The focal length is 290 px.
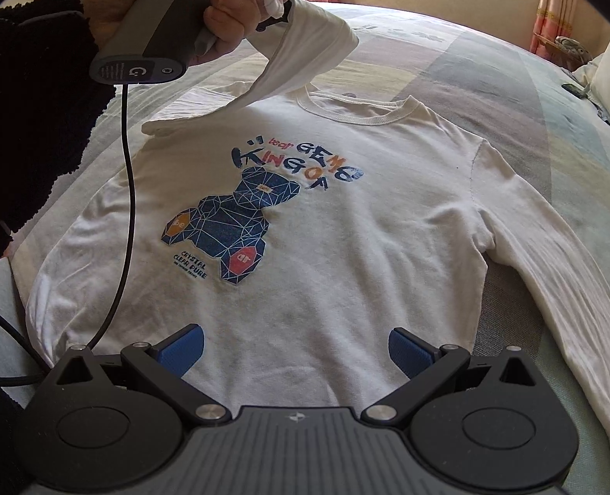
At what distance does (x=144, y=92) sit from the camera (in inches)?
19.15

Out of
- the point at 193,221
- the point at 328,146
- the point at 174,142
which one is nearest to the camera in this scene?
the point at 193,221

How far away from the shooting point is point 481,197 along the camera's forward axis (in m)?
0.24

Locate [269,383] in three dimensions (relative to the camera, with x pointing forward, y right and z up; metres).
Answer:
(0.166, -0.022, -0.085)

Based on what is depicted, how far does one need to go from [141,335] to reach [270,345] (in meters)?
0.10

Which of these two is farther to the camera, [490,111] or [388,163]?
[490,111]

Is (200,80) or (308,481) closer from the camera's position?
(308,481)

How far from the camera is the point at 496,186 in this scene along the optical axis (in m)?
0.25

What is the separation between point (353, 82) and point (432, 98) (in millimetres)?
125

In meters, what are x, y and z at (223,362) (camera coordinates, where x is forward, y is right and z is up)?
(0.175, -0.054, -0.076)

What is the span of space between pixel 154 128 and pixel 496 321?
1.439 ft

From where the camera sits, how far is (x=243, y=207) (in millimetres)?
252

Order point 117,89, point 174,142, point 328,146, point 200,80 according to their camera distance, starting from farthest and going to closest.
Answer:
point 117,89, point 200,80, point 174,142, point 328,146

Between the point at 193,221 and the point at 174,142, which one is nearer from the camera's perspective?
the point at 193,221

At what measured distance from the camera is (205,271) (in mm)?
218

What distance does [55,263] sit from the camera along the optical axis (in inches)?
9.51

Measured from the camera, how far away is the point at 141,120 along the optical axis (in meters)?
0.40

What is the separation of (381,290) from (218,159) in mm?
224

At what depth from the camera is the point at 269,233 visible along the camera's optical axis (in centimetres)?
23.4

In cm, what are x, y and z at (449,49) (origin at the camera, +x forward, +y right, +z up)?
(54.5, 37.4, 51.6)

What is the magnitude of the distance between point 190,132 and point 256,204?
0.17 metres

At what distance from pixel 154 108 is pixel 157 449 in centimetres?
52.4

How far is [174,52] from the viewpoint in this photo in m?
0.10
